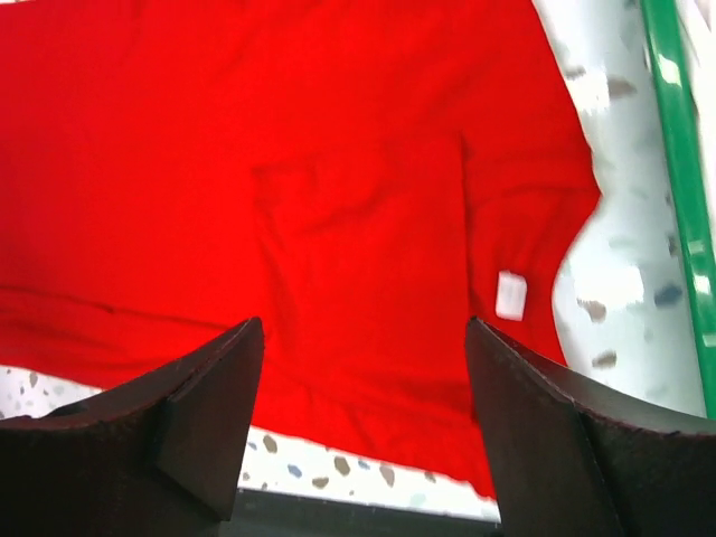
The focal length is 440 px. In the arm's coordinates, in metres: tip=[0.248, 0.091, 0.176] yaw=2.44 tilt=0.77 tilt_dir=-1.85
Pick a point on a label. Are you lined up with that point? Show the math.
Label: pixel (510, 295)
Where the gripper would land, going straight down: (454, 260)
Offset right in the picture ≈ 0.037 m
Offset up in the picture ≈ -0.021 m
Picture right, in the arm's axes = (cos(yaw), sin(yaw)) = (cos(2.44), sin(2.44)) = (-0.764, 0.645)
Picture up, in the arm's axes = (-sin(yaw), cos(yaw)) = (-0.645, -0.764)
Move = offset right · picture right + offset up · picture up = 0.037 · (-0.764, 0.645) + (-0.021) · (-0.645, -0.764) = (-0.015, 0.040) m
Goal = tip + move = (0.248, 0.091) + (-0.015, 0.040) = (0.233, 0.131) m
Distance to move = √((-0.015)² + 0.040²) = 0.043 m
Lined up (within 0.02 m)? 0.043 ≥ 0.02, so no
